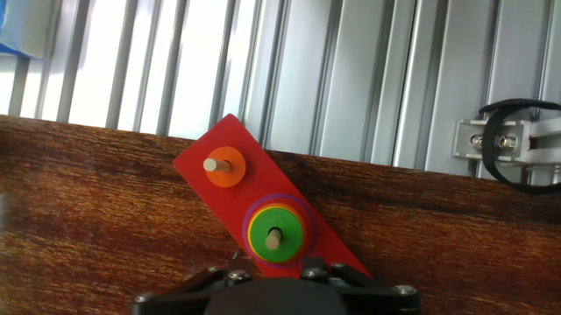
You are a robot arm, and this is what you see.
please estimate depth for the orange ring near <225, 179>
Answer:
11.2 inches.
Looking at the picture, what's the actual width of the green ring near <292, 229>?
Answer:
It's about 1.4 inches across.
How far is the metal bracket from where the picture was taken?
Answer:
Close to 10.4 inches.
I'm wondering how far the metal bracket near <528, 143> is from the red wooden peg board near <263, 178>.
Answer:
I'd say 7.1 inches.
